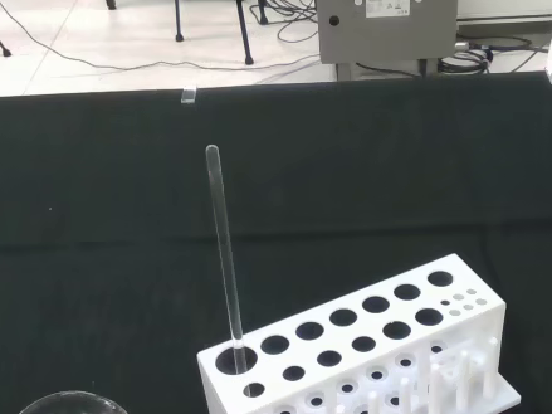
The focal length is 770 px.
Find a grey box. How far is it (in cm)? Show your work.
Location: (386, 9)
Edge pixels: (317, 11), (455, 11)
Apparent size = 455 - 317 = 138 px
Actual size: about 40.6 cm
Distance from the camera = focal length * actual size / apparent size = 770 * 40.6 / 138 = 226.5 cm
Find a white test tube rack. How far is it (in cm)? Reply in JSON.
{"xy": [364, 384], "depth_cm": 57.7}
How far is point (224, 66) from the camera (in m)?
2.575
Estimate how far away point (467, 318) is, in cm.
58.4
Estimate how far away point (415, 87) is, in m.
1.052
